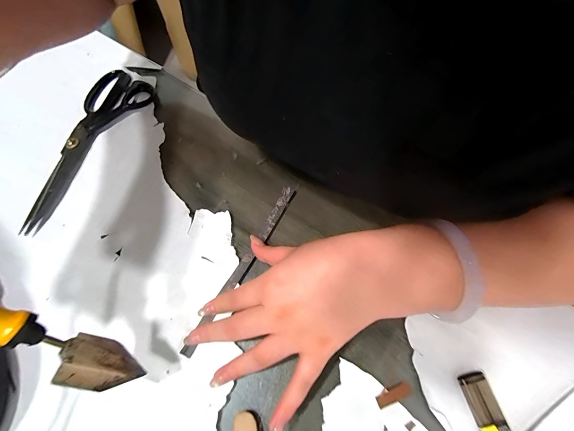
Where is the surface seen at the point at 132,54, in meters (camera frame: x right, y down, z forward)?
(-0.231, -0.241, 0.441)

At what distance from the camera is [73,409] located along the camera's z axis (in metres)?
0.253

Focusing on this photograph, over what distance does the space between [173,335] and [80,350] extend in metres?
0.088

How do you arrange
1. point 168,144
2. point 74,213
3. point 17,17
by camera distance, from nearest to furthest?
point 17,17
point 74,213
point 168,144

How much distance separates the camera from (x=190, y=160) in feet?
1.193

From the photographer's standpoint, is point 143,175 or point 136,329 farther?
point 143,175

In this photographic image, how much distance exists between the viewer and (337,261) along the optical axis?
0.731 feet

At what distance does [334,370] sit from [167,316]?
0.164 m

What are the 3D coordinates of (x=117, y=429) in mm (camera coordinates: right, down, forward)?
(-142, 179, 248)

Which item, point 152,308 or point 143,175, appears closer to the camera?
point 152,308

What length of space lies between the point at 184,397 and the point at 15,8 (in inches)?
13.11

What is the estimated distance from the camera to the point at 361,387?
0.254 meters

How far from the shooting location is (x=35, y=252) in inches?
12.44

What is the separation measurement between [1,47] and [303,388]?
0.340 metres

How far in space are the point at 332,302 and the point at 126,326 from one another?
20.2 cm

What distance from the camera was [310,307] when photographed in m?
0.219

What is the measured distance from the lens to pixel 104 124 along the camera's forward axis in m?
0.380

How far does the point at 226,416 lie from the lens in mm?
251

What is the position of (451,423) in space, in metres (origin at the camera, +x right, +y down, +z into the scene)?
(0.133, 0.168, 0.239)

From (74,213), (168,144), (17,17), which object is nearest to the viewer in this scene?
(17,17)

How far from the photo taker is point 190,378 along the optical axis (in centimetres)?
26.1

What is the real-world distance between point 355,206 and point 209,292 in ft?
0.601

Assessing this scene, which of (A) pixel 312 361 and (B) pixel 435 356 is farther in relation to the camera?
(B) pixel 435 356
